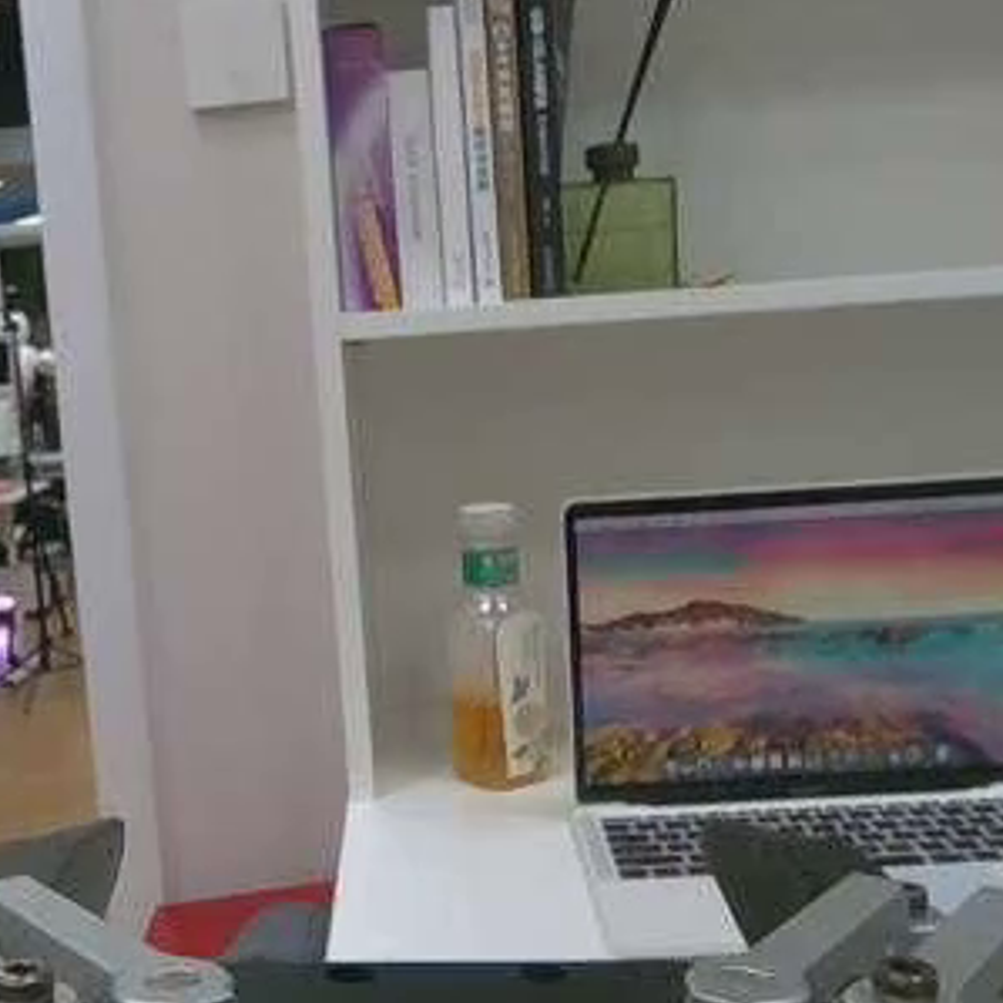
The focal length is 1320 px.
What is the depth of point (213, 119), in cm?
113.0
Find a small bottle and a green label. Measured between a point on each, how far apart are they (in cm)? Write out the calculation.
Small bottle: pixel (498, 642), depth ≈ 93.0 cm
Green label: pixel (491, 568), depth ≈ 93.8 cm
Offset in the image plane ≈ 5.2 cm
Depth offset = 93.8 − 93.0 = 0.8 cm
Total distance = √(offset in the image plane² + depth offset²) = √(5.2² + 0.8²) = 5.3 cm
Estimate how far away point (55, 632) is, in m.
5.427
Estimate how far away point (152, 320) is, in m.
1.157
